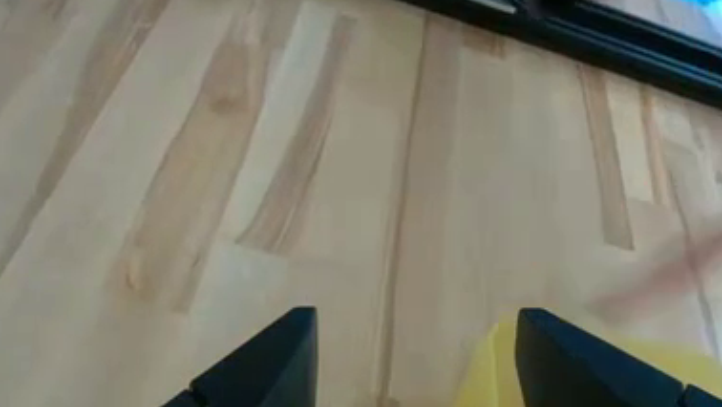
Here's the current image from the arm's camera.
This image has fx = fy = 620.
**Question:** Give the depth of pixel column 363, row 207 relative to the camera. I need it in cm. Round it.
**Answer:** Close to 38 cm.

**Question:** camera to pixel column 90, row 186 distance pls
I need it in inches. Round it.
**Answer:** 13 in.

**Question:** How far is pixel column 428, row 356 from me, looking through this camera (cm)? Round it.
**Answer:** Close to 32 cm.

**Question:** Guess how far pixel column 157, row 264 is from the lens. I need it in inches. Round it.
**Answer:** About 12 in.

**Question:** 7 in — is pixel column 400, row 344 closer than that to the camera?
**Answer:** No.

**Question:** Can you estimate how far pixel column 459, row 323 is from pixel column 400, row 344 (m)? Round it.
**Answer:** 0.04 m or so.

